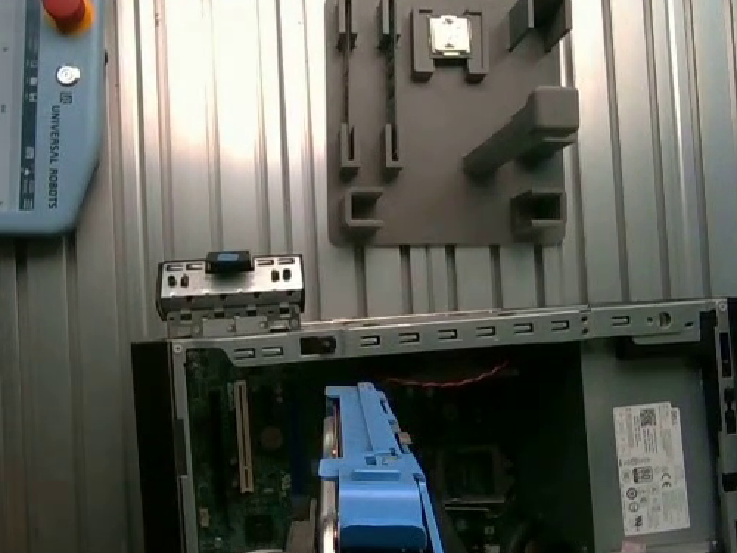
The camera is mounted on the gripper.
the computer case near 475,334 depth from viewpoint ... 13 inches.
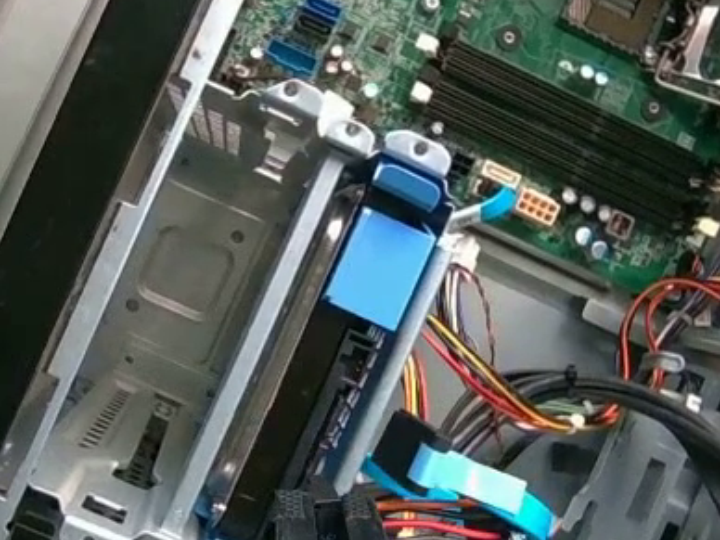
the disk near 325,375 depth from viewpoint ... 8 inches.
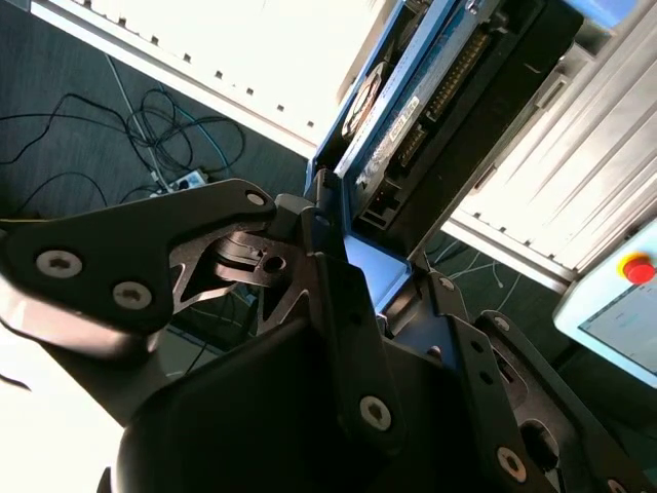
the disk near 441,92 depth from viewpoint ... 5 inches.
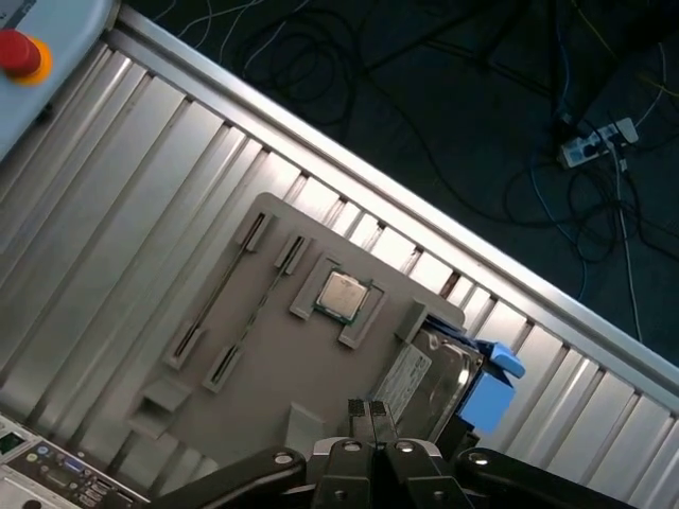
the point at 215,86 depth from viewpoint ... 14 inches.
